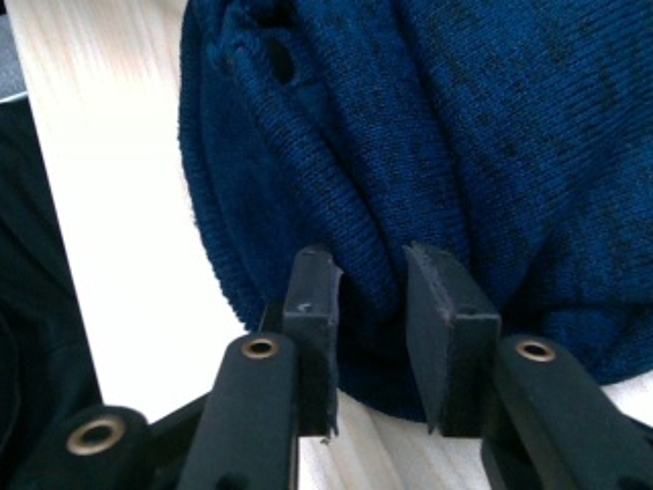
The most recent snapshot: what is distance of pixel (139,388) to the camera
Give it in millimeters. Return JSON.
{"answer_mm": 127}

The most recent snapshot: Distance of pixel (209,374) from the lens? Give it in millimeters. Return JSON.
{"answer_mm": 128}

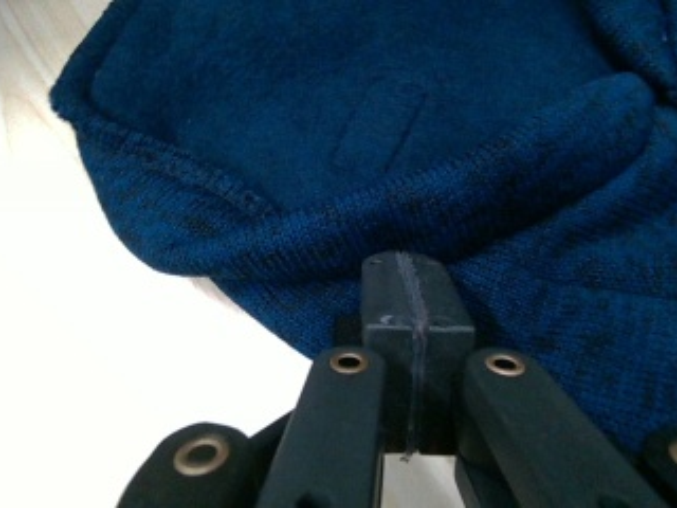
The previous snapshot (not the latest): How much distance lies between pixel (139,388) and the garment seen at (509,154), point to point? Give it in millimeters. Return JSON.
{"answer_mm": 116}

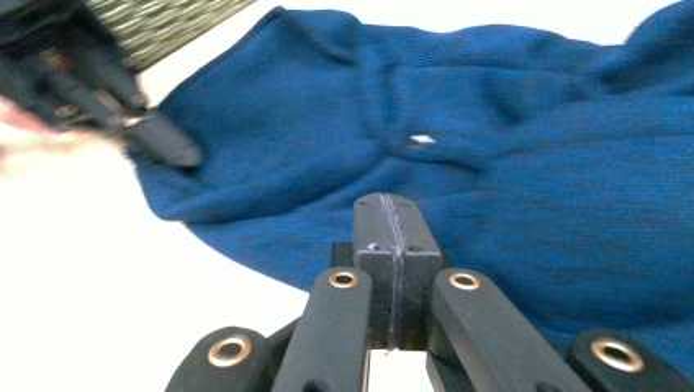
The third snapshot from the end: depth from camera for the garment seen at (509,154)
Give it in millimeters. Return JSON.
{"answer_mm": 99}

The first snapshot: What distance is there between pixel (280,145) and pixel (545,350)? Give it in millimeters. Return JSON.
{"answer_mm": 61}

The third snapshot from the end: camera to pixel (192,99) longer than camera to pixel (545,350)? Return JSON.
{"answer": true}

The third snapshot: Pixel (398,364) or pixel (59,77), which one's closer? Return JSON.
{"answer": "pixel (398,364)"}

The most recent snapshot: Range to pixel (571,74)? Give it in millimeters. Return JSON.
{"answer_mm": 186}

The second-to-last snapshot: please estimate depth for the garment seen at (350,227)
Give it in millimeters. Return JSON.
{"answer_mm": 97}

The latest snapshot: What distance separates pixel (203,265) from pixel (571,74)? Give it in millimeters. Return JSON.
{"answer_mm": 222}

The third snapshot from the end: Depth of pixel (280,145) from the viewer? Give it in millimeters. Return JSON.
{"answer_mm": 92}

